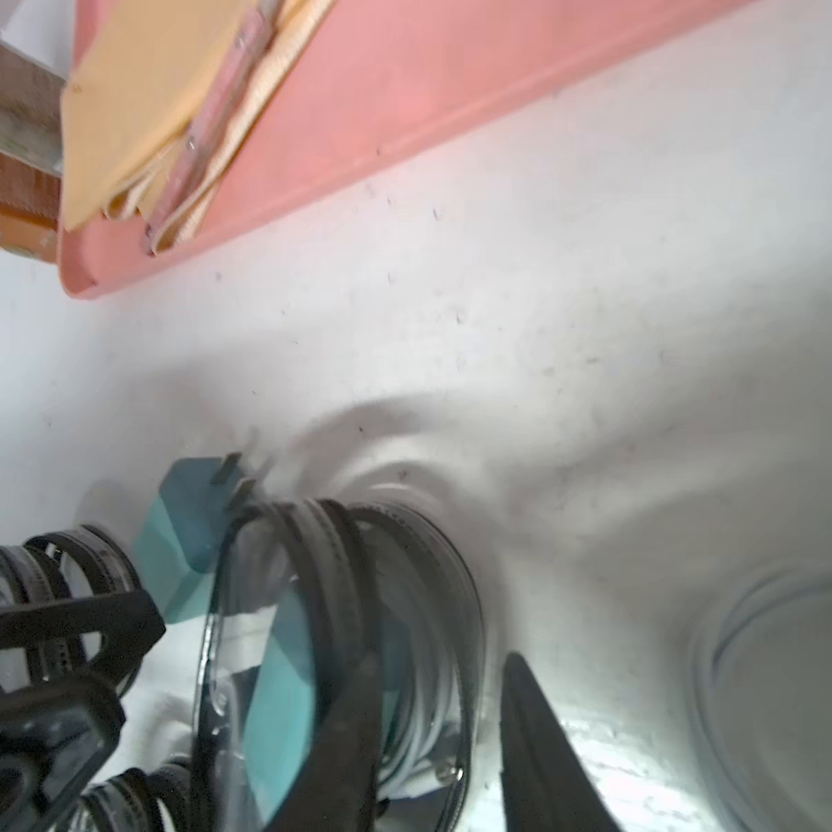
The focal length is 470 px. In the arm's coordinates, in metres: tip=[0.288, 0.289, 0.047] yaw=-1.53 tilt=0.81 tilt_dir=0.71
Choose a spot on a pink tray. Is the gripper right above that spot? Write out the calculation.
Pink tray: pixel (408, 71)
Spot straight below the gripper: (514, 630)
Offset right in the picture ≈ -0.030 m
Offset up in the picture ≈ 0.164 m
Picture right, in the arm's axes = (cos(yaw), sin(yaw)) = (cos(-1.53), sin(-1.53)) = (0.041, -0.999)
Picture up, in the arm's axes = (-sin(yaw), cos(yaw)) = (0.999, 0.041)
Move = offset right × picture right + offset up × picture up = -0.030 × (0.041, -0.999) + 0.164 × (0.999, 0.041) = (0.163, 0.037) m
New position = tip + move = (0.288, 0.289) + (0.163, 0.037) = (0.451, 0.326) m
Length of the move = √(0.163² + 0.037²) = 0.167 m
Lined up (within 0.02 m)? 0.167 ≥ 0.02, so no
